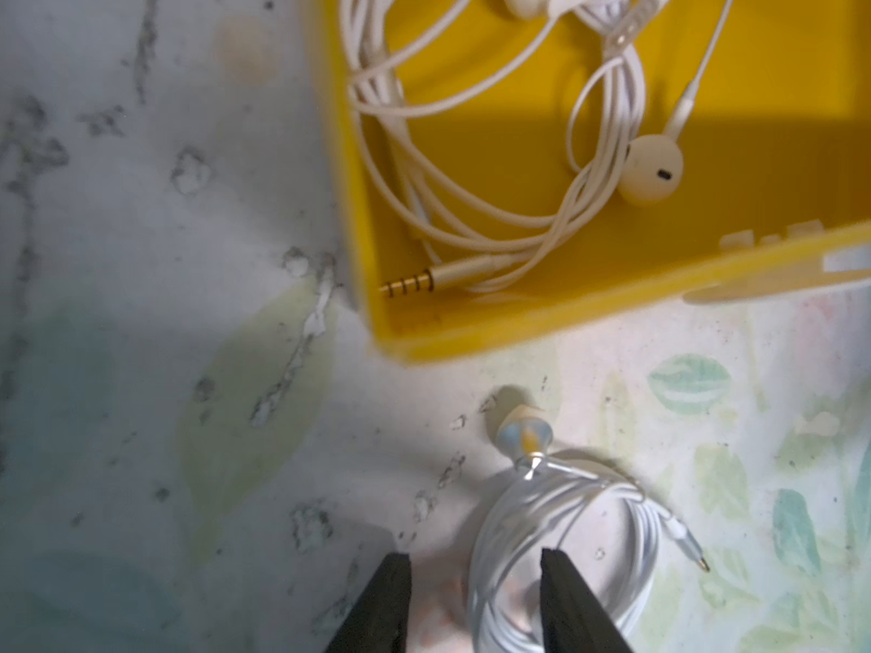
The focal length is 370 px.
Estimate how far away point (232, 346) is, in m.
0.080
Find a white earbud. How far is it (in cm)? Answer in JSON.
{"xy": [651, 175], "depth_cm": 9.2}
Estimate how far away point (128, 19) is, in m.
0.070
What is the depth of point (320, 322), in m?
0.086
